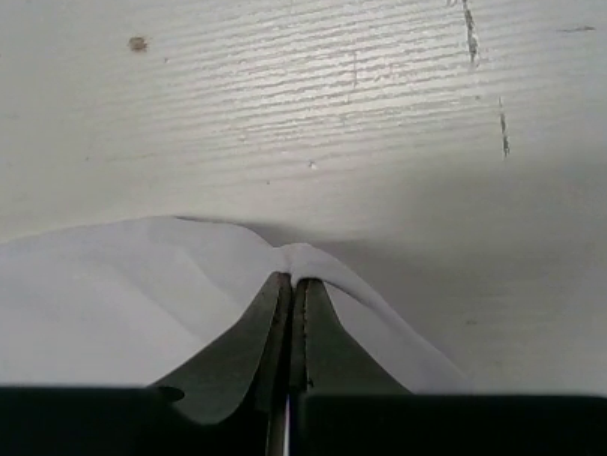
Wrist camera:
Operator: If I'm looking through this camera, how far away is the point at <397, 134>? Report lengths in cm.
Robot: 19.0 cm
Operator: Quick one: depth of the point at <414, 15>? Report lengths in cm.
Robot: 18.4 cm
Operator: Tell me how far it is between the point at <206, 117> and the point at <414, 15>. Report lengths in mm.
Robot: 76 mm
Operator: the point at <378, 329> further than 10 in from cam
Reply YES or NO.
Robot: NO
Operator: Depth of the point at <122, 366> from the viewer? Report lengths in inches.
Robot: 8.7 in
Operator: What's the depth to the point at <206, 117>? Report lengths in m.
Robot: 0.201 m
